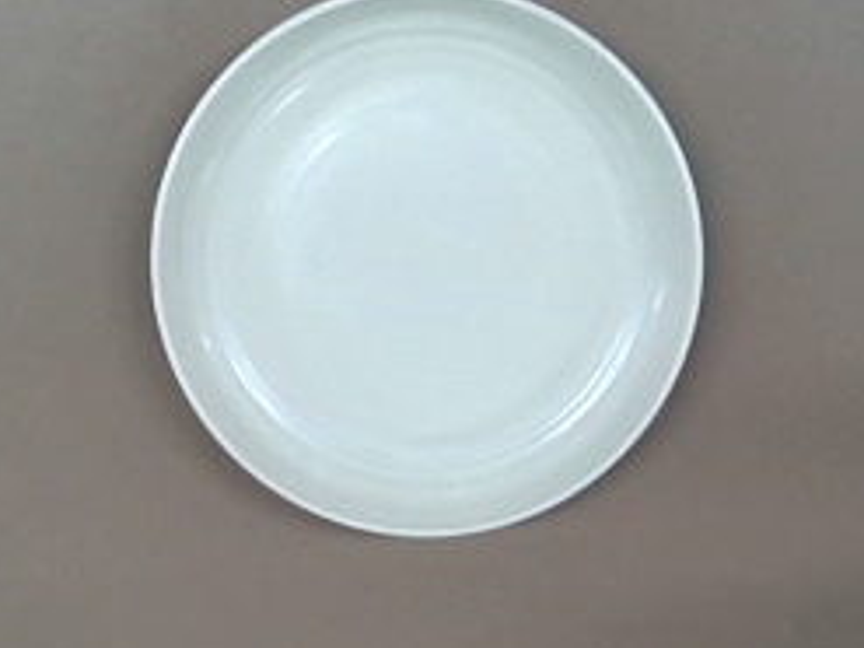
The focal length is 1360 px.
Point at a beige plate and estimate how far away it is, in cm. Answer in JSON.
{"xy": [428, 260], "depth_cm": 50.7}
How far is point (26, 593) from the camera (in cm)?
54.5
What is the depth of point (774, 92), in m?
0.495
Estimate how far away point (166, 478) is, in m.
0.533
